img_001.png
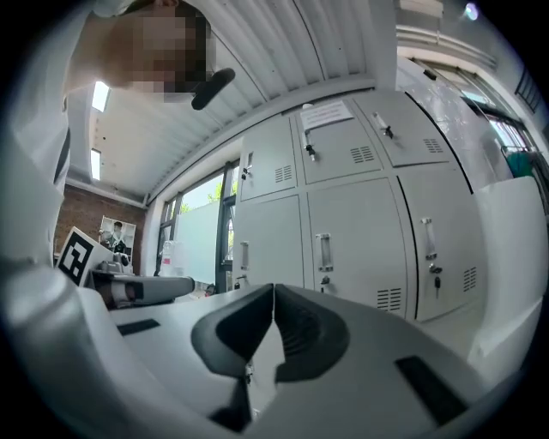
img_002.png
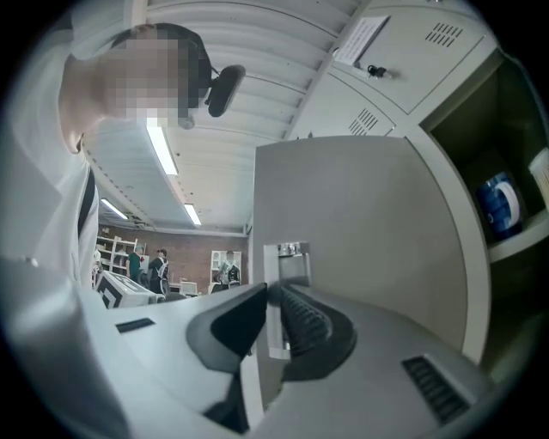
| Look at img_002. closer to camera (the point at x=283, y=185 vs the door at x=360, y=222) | door at x=360, y=222 |
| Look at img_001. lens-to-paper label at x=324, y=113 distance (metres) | 0.5 |
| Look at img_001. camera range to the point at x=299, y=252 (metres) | 0.4 |
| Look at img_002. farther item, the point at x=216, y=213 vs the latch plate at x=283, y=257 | point at x=216, y=213 |
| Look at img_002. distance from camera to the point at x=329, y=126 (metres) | 0.3 |
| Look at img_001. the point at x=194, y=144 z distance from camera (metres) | 1.8 |
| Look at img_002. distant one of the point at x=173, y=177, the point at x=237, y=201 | point at x=237, y=201 |
